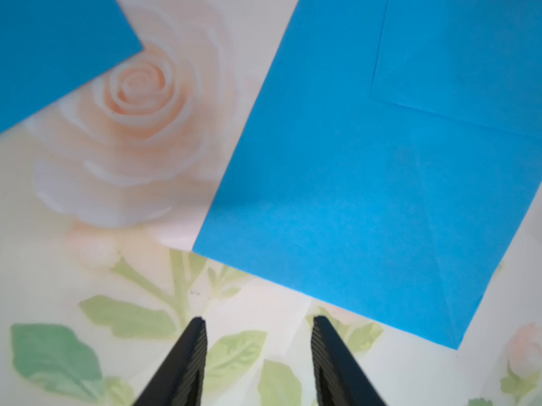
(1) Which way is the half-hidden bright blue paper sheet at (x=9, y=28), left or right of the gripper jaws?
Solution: Easy: left.
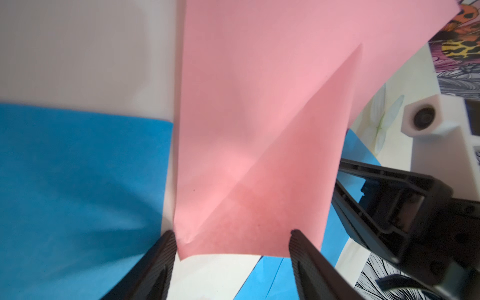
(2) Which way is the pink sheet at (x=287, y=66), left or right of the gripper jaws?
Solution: Easy: right.
